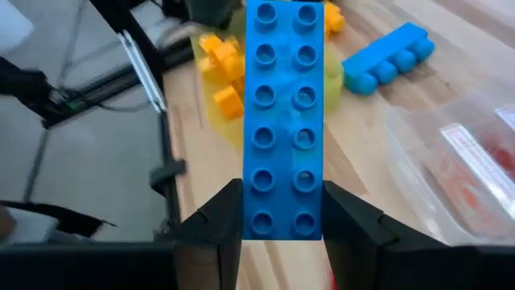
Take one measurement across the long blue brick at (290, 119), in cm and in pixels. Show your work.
True size ≈ 2.9 cm
Opposite edges: (244, 119), (322, 120)
Size in the image = √((322 − 244)² + (120 − 119)²) = 78 px
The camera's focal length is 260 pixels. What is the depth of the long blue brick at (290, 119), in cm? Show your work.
Distance from the camera = focal length × true size / size in the image = 260 × 2.9 / 78 = 9.7 cm
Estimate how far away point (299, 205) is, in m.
0.095
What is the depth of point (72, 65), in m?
2.712
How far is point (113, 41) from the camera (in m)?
2.737
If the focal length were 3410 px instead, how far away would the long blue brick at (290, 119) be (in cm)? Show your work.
Distance from the camera = focal length × true size / size in the image = 3410 × 2.9 / 78 = 126.8 cm
